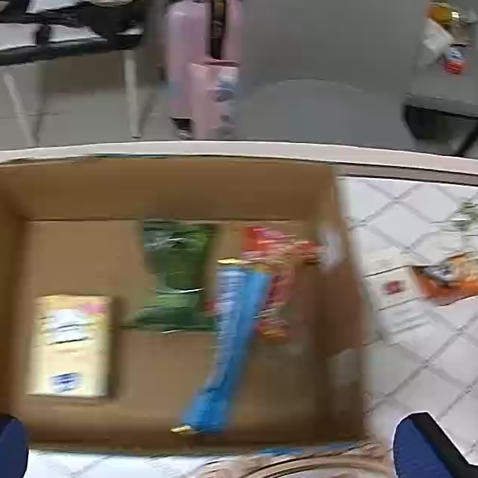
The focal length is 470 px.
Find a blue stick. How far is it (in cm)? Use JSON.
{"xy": [232, 351], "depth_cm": 41.5}
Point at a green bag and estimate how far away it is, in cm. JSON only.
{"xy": [175, 282], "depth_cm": 43.0}
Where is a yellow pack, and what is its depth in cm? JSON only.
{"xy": [72, 347], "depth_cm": 39.9}
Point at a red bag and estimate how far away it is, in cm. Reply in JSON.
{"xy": [278, 282], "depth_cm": 44.4}
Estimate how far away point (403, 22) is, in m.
0.80
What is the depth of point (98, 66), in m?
1.51
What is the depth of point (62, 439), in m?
0.41
